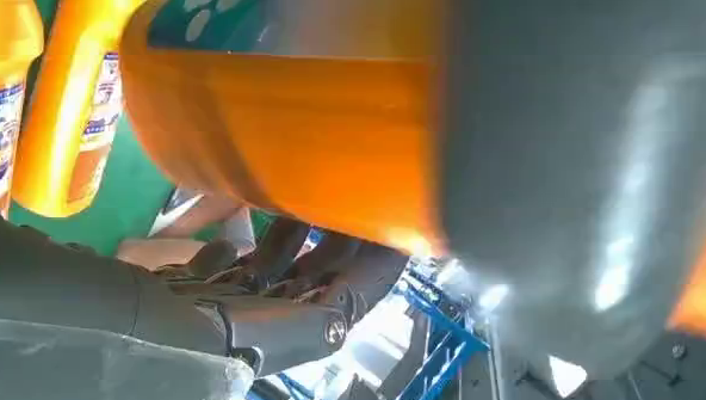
**Question:** camera to the spot at 84,133 distance pls
**Answer:** 42.8 centimetres

**Question:** camera to the spot at 100,24 distance pls
**Answer:** 38.1 centimetres

**Question:** camera to the spot at 693,339 distance pls
**Answer:** 368.6 centimetres

**Question:** camera to the spot at 39,201 distance pls
**Answer:** 44.9 centimetres

**Question:** camera to the spot at 11,43 distance pls
**Answer:** 29.5 centimetres

**Question:** camera to the spot at 80,61 distance pls
**Answer:** 38.9 centimetres

